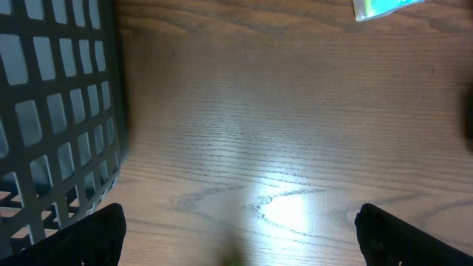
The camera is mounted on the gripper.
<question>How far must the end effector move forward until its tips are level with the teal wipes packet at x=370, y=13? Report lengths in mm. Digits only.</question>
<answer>161</answer>
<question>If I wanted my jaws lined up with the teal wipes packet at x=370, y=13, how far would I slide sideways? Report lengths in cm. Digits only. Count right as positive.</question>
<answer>11.5</answer>
